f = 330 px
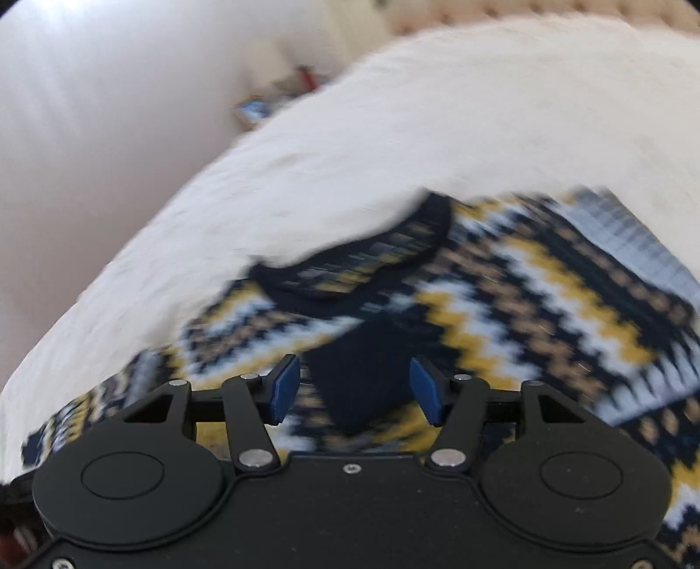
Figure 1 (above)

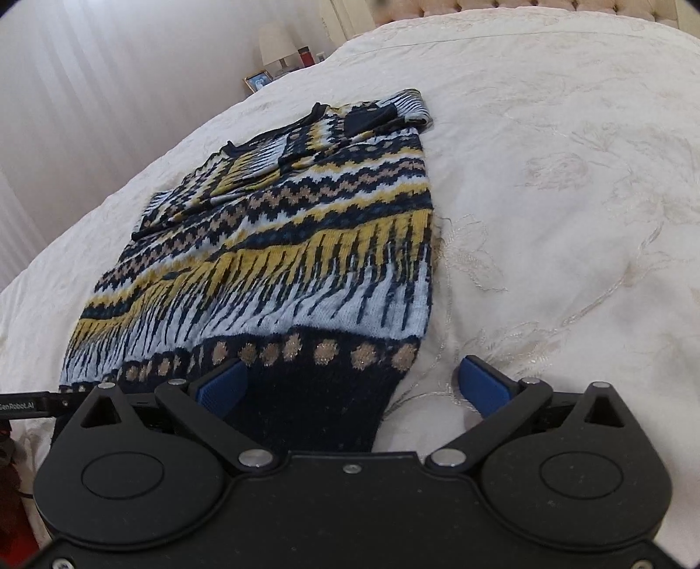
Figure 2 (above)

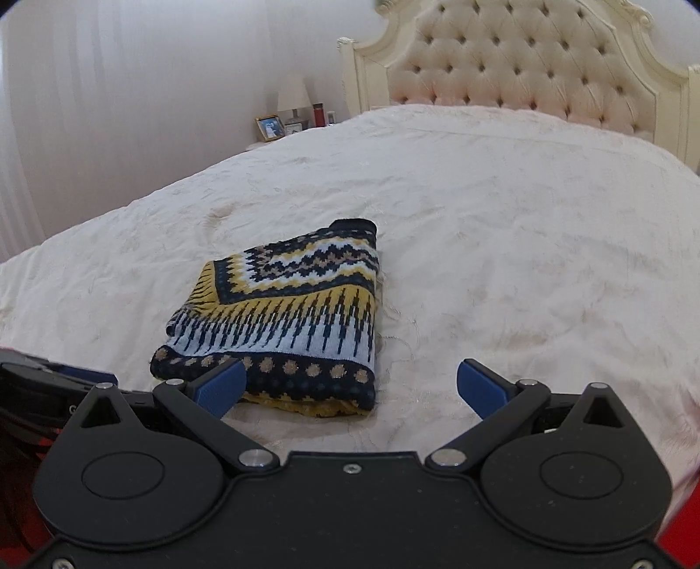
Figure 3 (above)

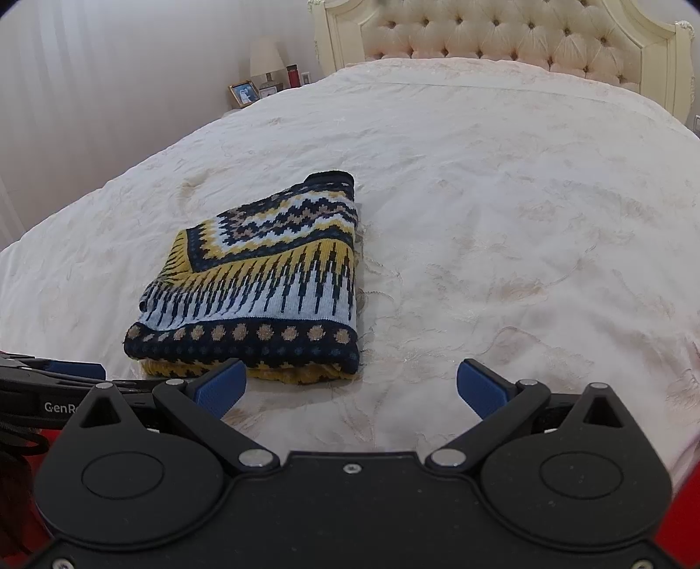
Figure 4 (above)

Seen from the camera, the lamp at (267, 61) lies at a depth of 1.424 meters.
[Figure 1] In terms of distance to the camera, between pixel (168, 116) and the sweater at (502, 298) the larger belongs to pixel (168, 116).
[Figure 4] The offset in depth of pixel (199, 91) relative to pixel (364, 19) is 0.227 meters.
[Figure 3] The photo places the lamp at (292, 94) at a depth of 1.596 meters.
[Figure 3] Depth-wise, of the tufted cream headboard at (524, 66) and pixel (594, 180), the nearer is pixel (594, 180).
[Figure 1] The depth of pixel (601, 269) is 0.162 meters.
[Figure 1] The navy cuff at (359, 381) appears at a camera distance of 0.184 meters.
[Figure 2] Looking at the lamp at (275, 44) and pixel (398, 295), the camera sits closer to pixel (398, 295).
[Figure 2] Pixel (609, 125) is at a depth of 0.210 meters.
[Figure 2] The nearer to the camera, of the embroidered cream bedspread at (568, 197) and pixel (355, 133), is the embroidered cream bedspread at (568, 197).
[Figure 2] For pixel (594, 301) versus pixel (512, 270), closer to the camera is pixel (594, 301).
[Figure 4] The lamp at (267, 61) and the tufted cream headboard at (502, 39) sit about 1.217 meters from each other.
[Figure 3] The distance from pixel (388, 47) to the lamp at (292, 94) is 0.623 meters.
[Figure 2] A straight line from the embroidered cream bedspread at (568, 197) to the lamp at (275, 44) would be 1.820 meters long.
